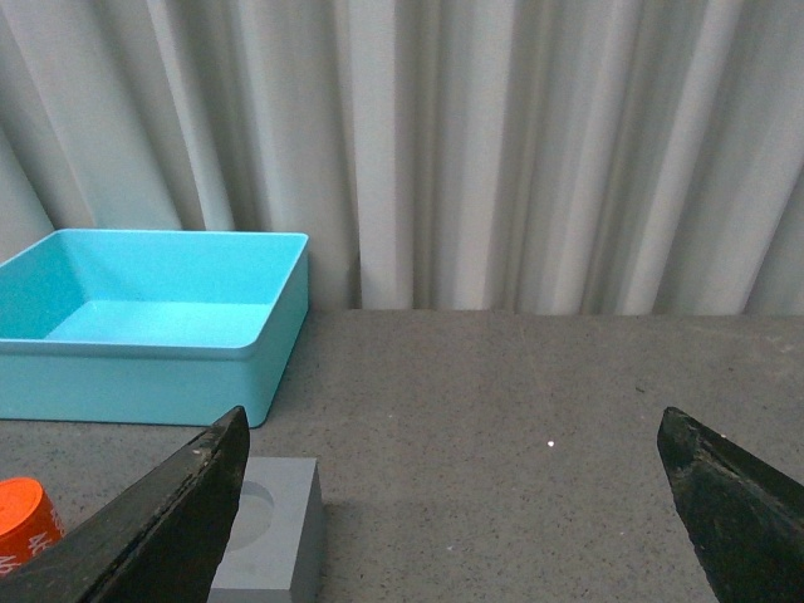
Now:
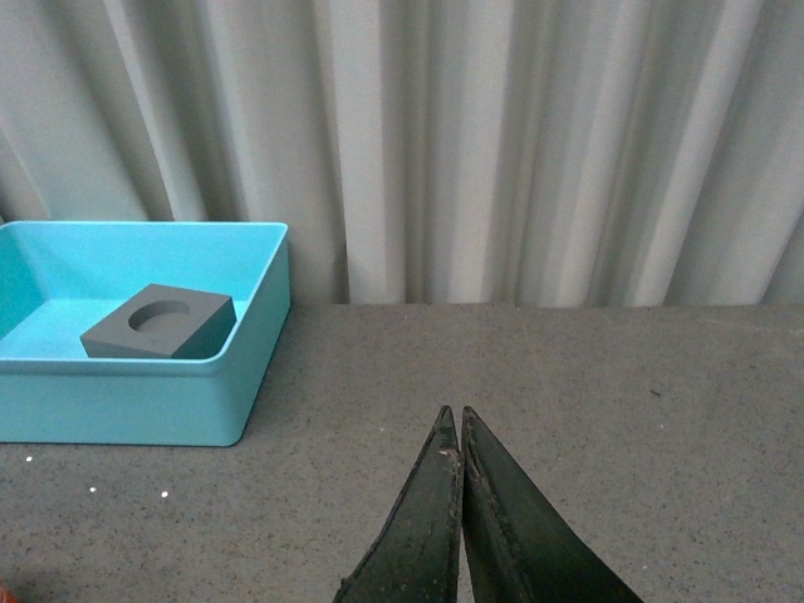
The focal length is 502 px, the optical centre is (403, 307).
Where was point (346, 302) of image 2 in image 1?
[358, 307]
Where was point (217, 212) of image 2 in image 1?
[244, 224]
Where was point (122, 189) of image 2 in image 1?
[161, 201]
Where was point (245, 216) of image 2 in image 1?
[269, 227]
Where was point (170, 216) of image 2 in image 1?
[202, 227]
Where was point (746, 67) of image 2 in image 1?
[720, 99]
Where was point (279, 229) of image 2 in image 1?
[300, 239]
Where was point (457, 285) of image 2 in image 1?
[461, 293]
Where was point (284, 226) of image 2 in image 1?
[305, 236]
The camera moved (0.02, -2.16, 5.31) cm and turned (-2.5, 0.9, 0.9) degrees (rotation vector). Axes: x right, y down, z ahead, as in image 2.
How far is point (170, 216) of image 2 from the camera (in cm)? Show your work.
Match in image 1: (202, 227)
Lens distortion: small
Without the rotation = (202, 227) rotated by (2.5, -0.9, -0.9) degrees = (190, 207)
Parallax in x = 190 − 170 = 20 px
Pixels from centre = 190 − 403 = -213 px
Depth = (focal length × move right − pixels from centre × move ahead) ÷ parallax = (502 × 0.02 − (-213) × 5.31) ÷ 20 = (10.04 − (-1131.03)) ÷ 20 = 1141.07 ÷ 20 = 57.1 cm
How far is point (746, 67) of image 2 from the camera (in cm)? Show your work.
Match in image 1: (720, 99)
Lens distortion: small
Without the rotation = (720, 99) rotated by (2.5, -0.9, -0.9) degrees = (712, 70)
Parallax in x = 712 − 746 = -34 px
Pixels from centre = 712 − 403 = 309 px
Depth = (focal length × move right − pixels from centre × move ahead) ÷ parallax = (502 × 0.02 − 309 × 5.31) ÷ (-34) = (10.04 − 1640.79) ÷ (-34) = -1630.75 ÷ (-34) = 48.0 cm
